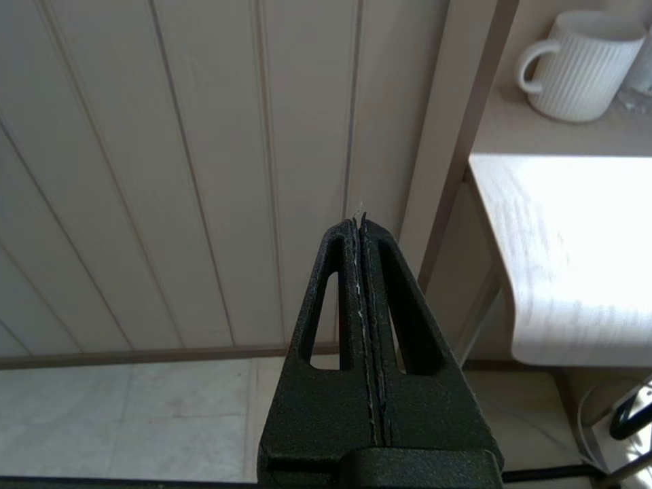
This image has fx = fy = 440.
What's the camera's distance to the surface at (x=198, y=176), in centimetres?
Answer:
73 centimetres.
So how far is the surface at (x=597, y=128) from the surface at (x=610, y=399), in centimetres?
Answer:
75 centimetres.
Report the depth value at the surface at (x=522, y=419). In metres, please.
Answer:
1.06 metres.
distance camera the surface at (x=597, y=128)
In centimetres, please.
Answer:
50 centimetres.
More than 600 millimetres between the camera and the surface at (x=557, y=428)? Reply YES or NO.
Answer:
YES.
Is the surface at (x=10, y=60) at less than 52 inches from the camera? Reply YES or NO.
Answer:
YES.
